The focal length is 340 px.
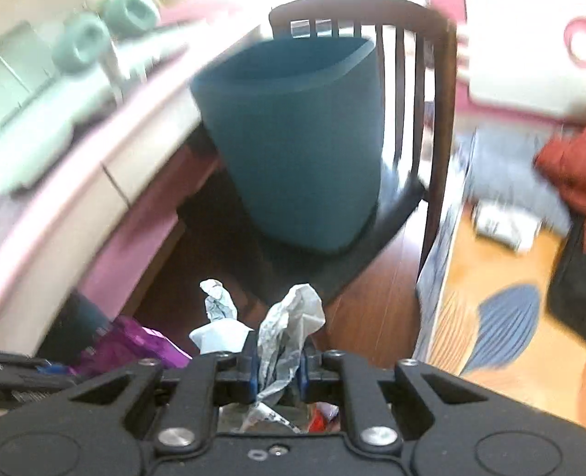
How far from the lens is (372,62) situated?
0.390 metres

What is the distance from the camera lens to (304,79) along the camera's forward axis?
0.328 metres

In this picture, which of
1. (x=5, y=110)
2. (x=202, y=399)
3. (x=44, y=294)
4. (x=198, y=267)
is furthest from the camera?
(x=198, y=267)

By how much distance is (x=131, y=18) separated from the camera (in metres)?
0.381

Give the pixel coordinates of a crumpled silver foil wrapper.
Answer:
(289, 327)

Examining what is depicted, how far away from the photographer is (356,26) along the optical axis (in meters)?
0.513

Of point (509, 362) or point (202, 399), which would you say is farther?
point (509, 362)

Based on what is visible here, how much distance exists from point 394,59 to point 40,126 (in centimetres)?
53.7

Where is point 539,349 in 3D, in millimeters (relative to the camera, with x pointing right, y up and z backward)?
(355, -152, -376)

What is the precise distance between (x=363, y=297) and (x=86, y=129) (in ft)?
2.741

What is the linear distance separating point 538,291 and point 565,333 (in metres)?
0.082

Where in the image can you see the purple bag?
(135, 343)

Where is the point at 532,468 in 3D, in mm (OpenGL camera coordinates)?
(42, -38, -38)

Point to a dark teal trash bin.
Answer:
[300,142]

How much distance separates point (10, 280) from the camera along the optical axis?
239 millimetres

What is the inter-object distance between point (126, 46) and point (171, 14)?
0.427 metres

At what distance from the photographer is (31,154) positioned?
0.342 m

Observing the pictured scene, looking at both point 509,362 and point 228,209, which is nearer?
point 509,362

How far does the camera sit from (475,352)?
418 mm

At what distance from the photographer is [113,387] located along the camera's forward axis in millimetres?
70

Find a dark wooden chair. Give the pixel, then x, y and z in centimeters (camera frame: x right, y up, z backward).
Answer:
(439, 83), at (22.4, 24.0, -45.4)
